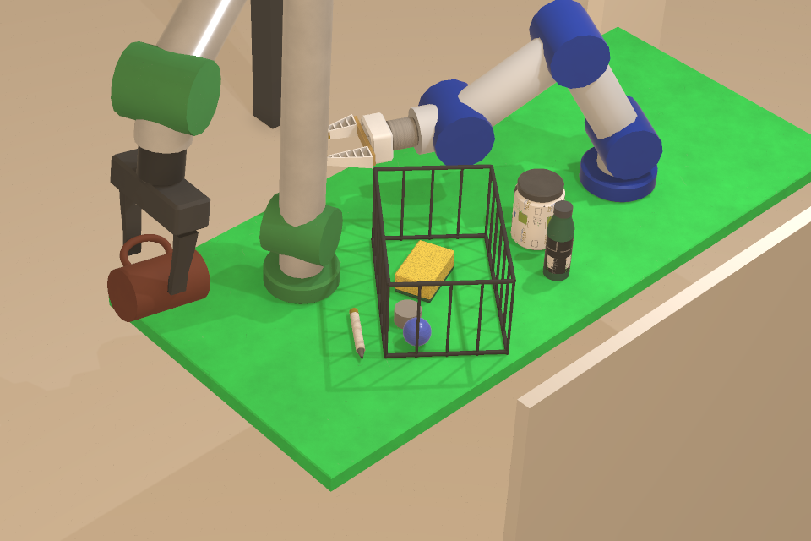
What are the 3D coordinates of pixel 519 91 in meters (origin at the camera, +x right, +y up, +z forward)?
(0.184, 0.287, 2.923)

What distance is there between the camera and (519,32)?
5.19 m

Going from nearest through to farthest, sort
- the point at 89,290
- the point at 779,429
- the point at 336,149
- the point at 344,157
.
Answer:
the point at 779,429, the point at 344,157, the point at 89,290, the point at 336,149

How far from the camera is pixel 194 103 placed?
2.17 m

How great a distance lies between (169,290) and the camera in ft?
7.54

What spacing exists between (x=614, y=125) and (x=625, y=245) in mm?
200

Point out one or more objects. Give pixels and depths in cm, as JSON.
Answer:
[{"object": "sponge", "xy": [425, 269], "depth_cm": 288.5}, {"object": "mug", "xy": [151, 282], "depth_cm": 229.4}]

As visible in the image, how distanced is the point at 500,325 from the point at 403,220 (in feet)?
0.86

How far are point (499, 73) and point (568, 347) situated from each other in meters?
1.36

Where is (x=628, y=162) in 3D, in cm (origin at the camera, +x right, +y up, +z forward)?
(37.3, 18.1, 305.2)

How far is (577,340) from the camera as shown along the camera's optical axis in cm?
419.7

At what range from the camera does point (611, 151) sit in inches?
119.15

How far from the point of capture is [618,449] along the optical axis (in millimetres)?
2346

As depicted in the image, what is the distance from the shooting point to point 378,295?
287.9 centimetres

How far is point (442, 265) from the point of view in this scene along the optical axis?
2.89 metres

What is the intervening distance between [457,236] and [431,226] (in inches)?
1.91

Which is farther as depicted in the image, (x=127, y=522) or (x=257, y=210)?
(x=257, y=210)

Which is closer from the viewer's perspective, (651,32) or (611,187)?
(611,187)
